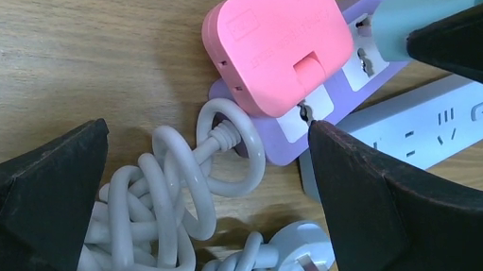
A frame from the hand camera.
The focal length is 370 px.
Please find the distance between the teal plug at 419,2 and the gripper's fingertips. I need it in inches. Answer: 4.1 in
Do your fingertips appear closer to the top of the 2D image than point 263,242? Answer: Yes
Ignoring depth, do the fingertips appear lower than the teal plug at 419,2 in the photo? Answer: Yes
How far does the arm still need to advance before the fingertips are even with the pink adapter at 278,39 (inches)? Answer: 1.4 in
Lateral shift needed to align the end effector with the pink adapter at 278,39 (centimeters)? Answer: Right 3.0 cm
